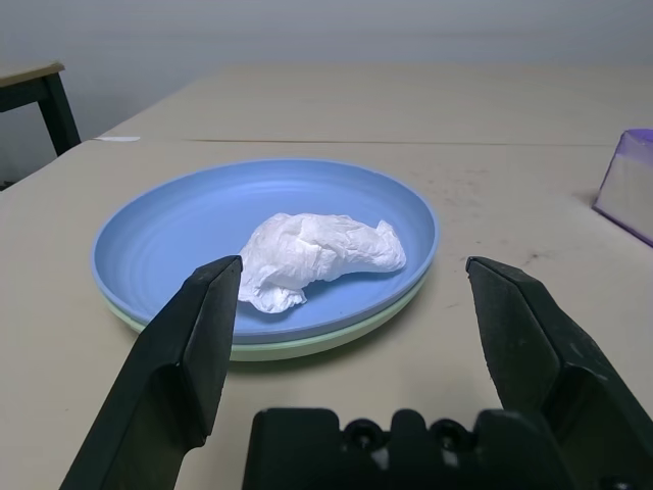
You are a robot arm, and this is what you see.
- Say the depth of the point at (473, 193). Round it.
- 34 centimetres.
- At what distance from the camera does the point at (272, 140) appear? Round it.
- 48 centimetres.
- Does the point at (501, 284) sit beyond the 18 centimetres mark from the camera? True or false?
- False.
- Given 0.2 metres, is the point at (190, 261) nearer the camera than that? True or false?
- False.
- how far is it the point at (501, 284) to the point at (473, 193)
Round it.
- 26 centimetres.
